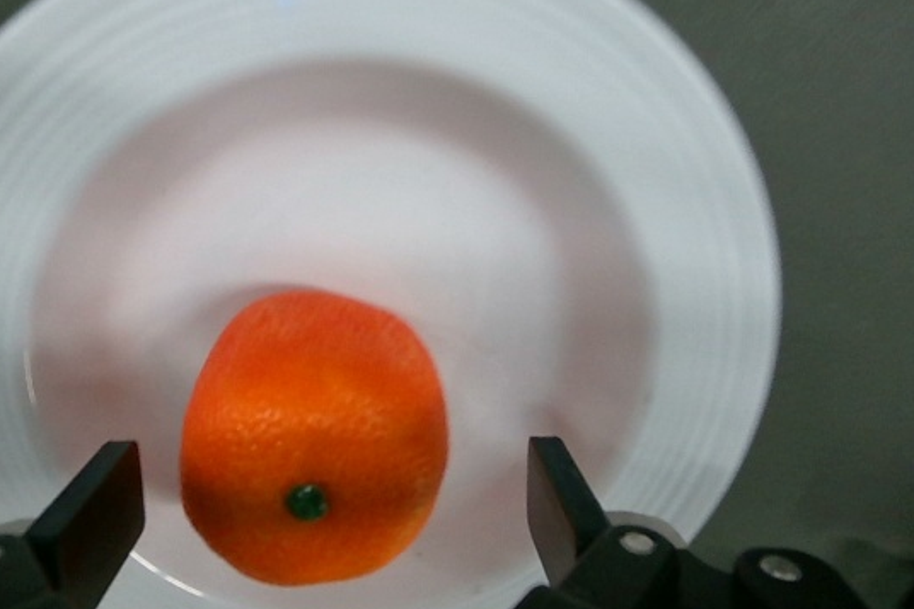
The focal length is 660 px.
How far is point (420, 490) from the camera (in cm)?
14.7
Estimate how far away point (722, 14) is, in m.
0.181
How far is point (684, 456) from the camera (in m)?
0.181
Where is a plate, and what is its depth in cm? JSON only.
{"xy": [391, 104], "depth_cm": 16.3}
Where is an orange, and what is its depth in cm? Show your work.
Location: (314, 447)
Edge pixels: (271, 582), (358, 302)
Span in the image = √((358 − 271)² + (582 − 302)²) = 293 px
Physical span ≈ 6.6 cm
Distance from the camera = focal length × physical span ÷ span in the image = 660 × 6.6 ÷ 293 = 14.9 cm
